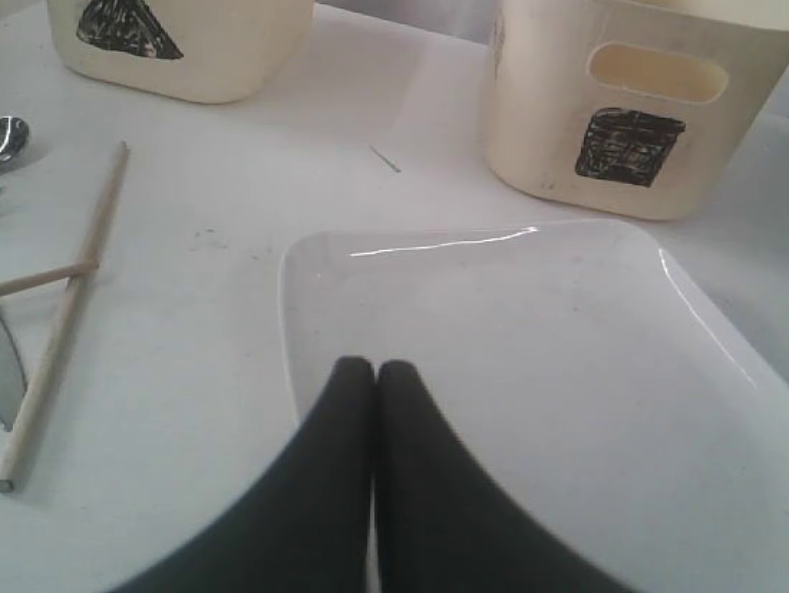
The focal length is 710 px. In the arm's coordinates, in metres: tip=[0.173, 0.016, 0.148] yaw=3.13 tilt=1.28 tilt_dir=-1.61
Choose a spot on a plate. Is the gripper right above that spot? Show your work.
Plate: pixel (600, 385)
Going straight down, the gripper lands: below the image
Offset right in the image ≈ 0.133 m
Offset up in the image ≈ 0.154 m
Image right, in the arm's axes = (cos(yaw), sin(yaw)) = (cos(3.13), sin(3.13)) = (-1.000, 0.012)
Image up, in the arm's axes = (-sin(yaw), cos(yaw)) = (-0.012, -1.000)
Move = offset right × image right + offset up × image up = 0.133 × (-1.000, 0.012) + 0.154 × (-0.012, -1.000) = (-0.135, -0.152) m
Target = tip + move = (0.173, 0.016) + (-0.135, -0.152) = (0.038, -0.136) m
Length of the move = √((-0.135)² + (-0.152)²) = 0.203 m
Lined up (within 0.02 m)? 0.203 ≥ 0.02, so no
